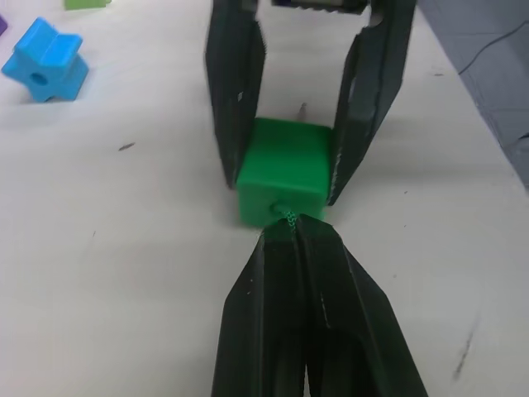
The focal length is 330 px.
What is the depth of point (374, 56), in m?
0.092
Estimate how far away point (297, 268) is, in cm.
7.1
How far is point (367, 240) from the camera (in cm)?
11.5
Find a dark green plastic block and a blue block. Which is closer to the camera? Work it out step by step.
Dark green plastic block: pixel (285, 173), depth ~ 10.1 cm
Blue block: pixel (45, 62), depth ~ 15.6 cm
Compare the depths: 10.1 < 15.6
Closer to the camera: dark green plastic block
